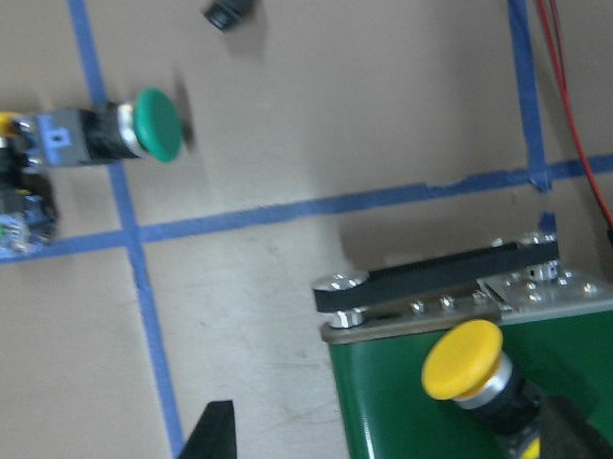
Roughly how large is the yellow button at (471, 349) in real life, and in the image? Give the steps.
Actual size ≈ 4.0 cm
Edges: (432, 395), (494, 324)
Size in the image = sqrt((494 - 432)^2 + (395 - 324)^2) = 94 px
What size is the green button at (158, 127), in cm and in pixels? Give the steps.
Actual size ≈ 3.6 cm
Edges: (143, 90), (171, 159)
Size in the image = sqrt((171 - 143)^2 + (159 - 90)^2) = 74 px
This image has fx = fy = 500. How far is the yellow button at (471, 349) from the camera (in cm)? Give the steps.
Depth = focal length * actual size / size in the image = 500 * 4.0 / 94 = 21.3 cm
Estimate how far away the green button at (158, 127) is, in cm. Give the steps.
Depth = focal length * actual size / size in the image = 500 * 3.6 / 74 = 24.3 cm
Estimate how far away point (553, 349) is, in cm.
22.2
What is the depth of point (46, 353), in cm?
30.9
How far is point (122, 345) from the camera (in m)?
0.306
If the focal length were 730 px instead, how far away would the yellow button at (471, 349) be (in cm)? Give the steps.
Depth = focal length * actual size / size in the image = 730 * 4.0 / 94 = 31.1 cm
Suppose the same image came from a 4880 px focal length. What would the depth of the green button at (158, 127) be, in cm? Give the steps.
Depth = focal length * actual size / size in the image = 4880 * 3.6 / 74 = 237.4 cm
